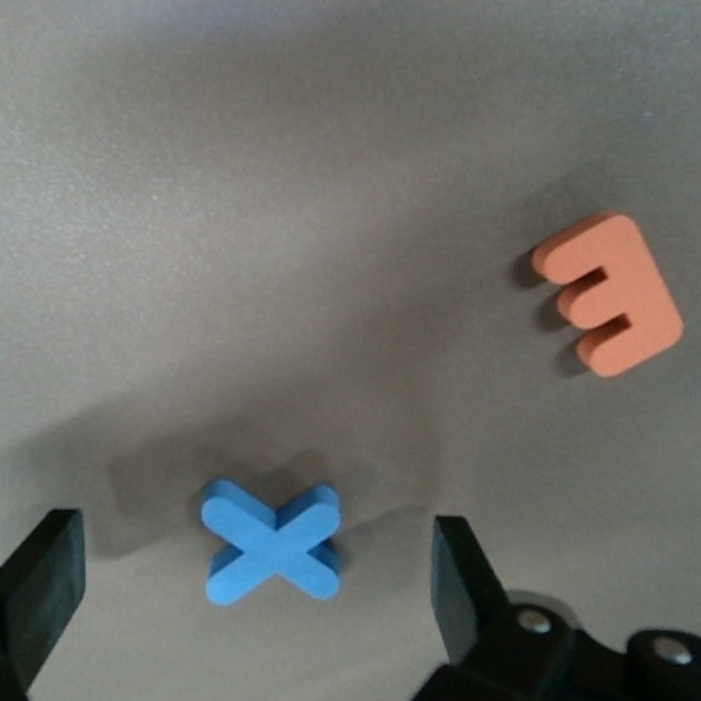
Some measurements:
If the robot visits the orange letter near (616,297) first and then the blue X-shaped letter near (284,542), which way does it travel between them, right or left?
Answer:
left
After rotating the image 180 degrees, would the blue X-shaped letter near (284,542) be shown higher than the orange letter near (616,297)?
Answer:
yes
